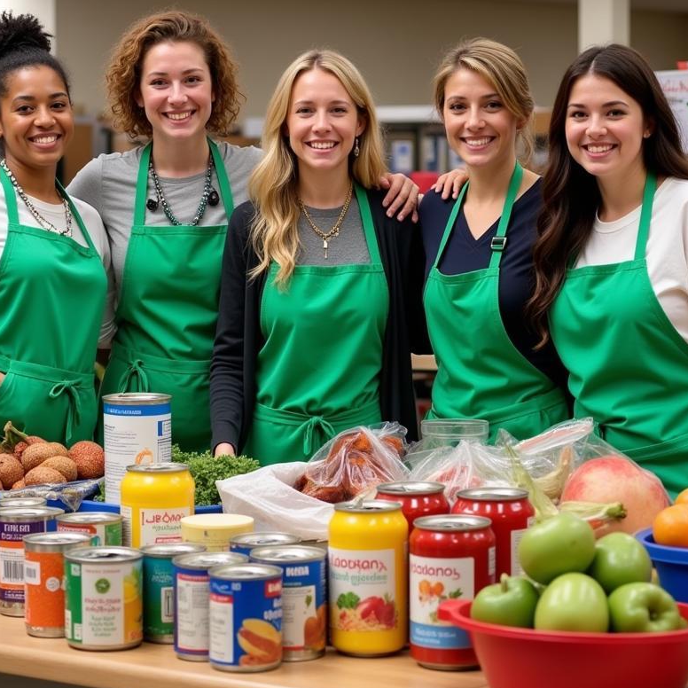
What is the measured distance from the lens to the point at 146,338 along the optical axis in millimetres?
3157

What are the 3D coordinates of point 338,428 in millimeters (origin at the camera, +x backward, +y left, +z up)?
(-2964, 12, -173)

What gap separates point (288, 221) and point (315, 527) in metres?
0.91

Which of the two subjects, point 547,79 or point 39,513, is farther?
point 547,79

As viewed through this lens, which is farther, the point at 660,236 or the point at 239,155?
the point at 239,155

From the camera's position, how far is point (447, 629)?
1839mm

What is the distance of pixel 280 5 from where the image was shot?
12299 millimetres

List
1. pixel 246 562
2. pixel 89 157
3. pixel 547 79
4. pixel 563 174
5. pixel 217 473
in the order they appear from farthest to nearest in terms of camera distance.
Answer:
pixel 547 79 → pixel 89 157 → pixel 563 174 → pixel 217 473 → pixel 246 562

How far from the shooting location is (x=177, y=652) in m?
1.91

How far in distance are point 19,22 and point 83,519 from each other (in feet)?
4.79

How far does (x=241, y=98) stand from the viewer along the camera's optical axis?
3.63 metres

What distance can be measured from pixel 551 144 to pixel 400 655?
1.30 meters

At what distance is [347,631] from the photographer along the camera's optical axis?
1.89 m

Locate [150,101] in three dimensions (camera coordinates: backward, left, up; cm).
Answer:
(-311, 42, 52)

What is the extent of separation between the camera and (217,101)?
10.8 ft

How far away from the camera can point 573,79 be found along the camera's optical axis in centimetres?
278

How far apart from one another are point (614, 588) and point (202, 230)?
5.36 ft

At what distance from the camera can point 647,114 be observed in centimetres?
277

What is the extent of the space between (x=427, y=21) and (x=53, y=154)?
1066 cm

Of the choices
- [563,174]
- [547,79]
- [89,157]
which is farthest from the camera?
[547,79]

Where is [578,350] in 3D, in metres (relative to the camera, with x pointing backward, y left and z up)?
(-2.76, -0.45, -0.01)

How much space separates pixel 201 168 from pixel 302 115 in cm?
36
